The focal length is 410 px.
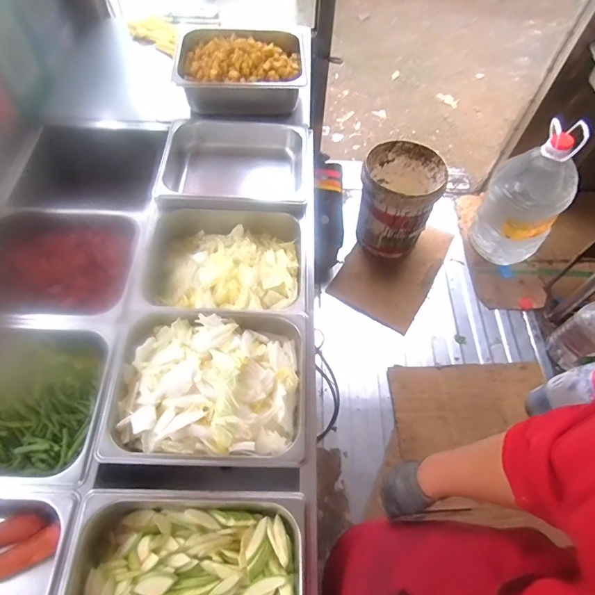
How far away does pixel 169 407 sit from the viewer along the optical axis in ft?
2.14

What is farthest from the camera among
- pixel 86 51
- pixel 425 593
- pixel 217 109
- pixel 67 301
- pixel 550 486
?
pixel 86 51

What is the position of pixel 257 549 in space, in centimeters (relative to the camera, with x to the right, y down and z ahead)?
(-5.9, 37.2, 60.5)

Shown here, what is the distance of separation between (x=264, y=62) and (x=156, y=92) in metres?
0.45

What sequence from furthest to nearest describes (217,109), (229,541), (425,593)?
(217,109), (229,541), (425,593)

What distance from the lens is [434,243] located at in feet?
5.69

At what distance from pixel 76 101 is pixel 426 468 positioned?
167.4 cm

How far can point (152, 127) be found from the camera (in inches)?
42.35

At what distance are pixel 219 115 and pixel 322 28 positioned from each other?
0.55m

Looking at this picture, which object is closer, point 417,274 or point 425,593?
point 425,593

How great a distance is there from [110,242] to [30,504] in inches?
18.77

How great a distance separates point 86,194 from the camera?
1244 millimetres

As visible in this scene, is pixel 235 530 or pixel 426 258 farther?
pixel 426 258

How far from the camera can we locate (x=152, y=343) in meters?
0.71

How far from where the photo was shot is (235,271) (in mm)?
822

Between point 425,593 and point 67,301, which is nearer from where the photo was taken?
point 425,593

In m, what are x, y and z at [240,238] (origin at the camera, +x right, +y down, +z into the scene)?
(-0.124, -0.127, 0.889)

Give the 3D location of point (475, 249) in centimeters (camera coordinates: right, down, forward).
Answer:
(75.4, -20.5, 173.9)

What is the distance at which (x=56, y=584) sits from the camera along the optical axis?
0.54 metres

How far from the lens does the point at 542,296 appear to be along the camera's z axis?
5.383 feet

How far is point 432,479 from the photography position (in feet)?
1.67

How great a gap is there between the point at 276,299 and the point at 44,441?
45.3cm

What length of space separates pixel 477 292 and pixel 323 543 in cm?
110.3
